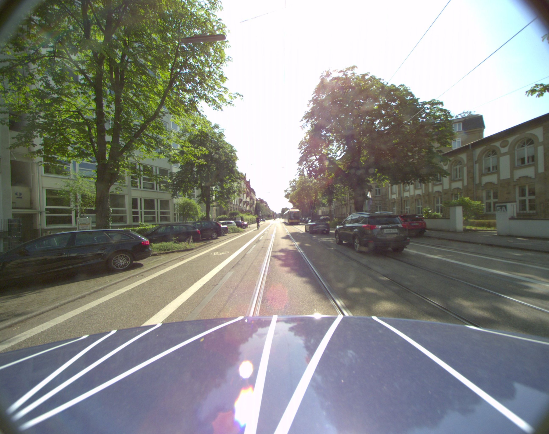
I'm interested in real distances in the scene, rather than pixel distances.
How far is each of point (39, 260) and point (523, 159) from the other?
27901 millimetres

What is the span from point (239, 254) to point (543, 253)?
1213 cm

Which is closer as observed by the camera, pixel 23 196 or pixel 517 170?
pixel 23 196

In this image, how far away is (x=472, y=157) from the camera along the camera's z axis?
61.0 feet

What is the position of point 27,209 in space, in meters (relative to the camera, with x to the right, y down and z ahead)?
(-17.34, -0.66, 13.48)

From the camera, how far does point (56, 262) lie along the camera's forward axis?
5.23 meters

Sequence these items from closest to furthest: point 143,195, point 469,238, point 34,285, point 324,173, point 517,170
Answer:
point 34,285, point 469,238, point 517,170, point 143,195, point 324,173

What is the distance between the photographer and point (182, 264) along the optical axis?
7.73m

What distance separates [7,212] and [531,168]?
3333cm

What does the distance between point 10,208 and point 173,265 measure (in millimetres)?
10207

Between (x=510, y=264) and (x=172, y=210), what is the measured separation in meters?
27.0

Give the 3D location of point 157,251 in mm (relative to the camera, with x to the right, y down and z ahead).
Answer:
(-5982, 1648, 9722)

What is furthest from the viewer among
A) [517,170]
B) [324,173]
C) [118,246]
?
[324,173]

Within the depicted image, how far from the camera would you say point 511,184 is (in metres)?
15.7

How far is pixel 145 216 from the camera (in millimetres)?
21107

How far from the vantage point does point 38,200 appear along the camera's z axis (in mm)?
13252

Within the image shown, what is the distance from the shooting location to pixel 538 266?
19.6 ft

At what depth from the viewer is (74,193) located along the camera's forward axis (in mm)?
12873

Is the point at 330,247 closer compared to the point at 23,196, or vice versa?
the point at 330,247

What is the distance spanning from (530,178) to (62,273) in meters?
27.0

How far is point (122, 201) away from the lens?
18400mm

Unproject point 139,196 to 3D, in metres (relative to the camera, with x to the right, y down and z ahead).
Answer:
(-14.47, -2.35, 20.54)
